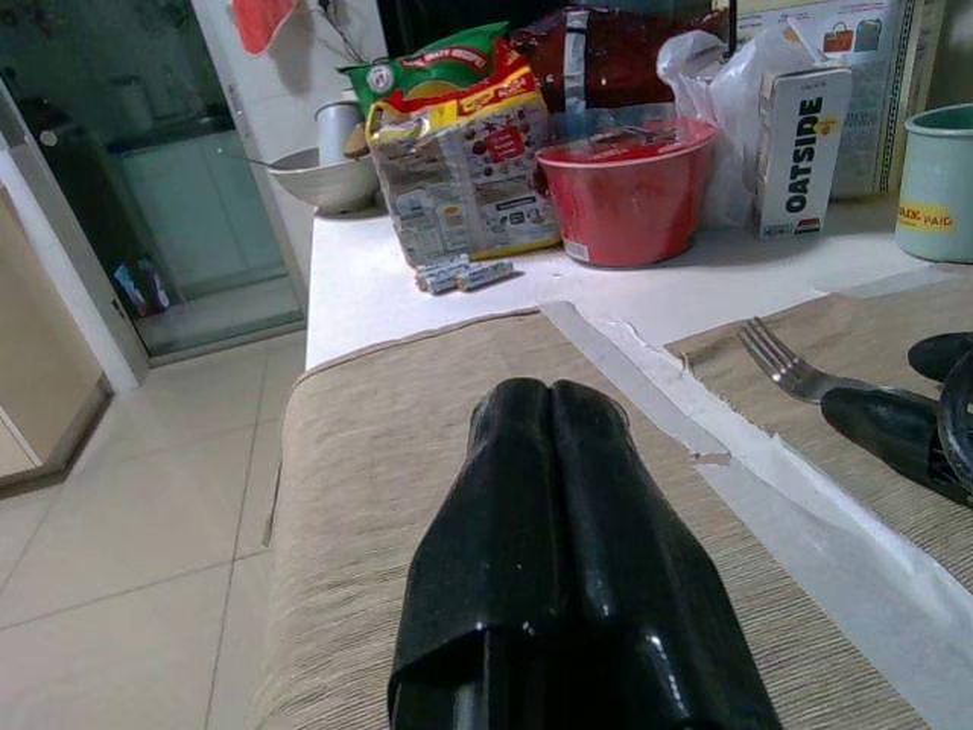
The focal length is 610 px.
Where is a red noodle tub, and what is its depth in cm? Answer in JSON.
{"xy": [630, 183], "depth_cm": 43.4}
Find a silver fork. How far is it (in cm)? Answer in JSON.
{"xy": [798, 379], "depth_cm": 31.4}
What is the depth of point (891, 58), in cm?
44.5
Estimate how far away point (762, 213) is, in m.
0.466
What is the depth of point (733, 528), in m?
0.239
